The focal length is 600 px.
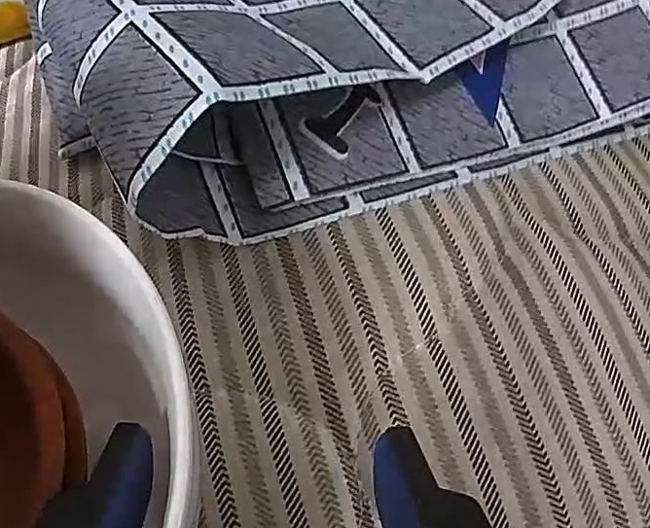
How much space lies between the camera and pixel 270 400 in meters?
0.154

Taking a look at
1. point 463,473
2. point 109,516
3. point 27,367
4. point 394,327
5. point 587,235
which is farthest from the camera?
point 587,235

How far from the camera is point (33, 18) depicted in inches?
7.16

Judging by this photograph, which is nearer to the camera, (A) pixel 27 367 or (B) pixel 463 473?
(A) pixel 27 367

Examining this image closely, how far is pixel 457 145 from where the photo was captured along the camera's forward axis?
0.648ft

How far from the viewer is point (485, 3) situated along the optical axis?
0.643ft

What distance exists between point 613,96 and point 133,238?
0.176m

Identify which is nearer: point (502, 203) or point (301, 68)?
point (301, 68)

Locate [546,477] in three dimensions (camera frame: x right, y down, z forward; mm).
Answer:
(59, 55, 142)

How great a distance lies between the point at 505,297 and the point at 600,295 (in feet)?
0.106

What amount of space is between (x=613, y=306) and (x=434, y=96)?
9.2cm

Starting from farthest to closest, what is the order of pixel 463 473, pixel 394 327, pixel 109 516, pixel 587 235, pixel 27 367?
pixel 587 235 > pixel 394 327 > pixel 463 473 > pixel 27 367 > pixel 109 516

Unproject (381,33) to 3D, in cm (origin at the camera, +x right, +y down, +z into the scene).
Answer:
(2.0, -7.7, 19.1)

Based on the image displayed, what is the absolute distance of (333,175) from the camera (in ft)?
0.599

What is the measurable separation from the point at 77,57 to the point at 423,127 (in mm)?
113

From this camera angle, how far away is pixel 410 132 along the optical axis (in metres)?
0.196

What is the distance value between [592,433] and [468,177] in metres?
0.091

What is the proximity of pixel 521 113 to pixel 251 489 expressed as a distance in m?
0.153

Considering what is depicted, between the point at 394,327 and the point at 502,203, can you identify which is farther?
the point at 502,203

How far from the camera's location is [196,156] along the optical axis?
0.177 m

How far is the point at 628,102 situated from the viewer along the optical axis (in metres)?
0.196

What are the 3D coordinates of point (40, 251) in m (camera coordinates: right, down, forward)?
(-0.063, -0.003, 0.122)

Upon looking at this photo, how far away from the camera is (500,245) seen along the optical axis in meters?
0.183
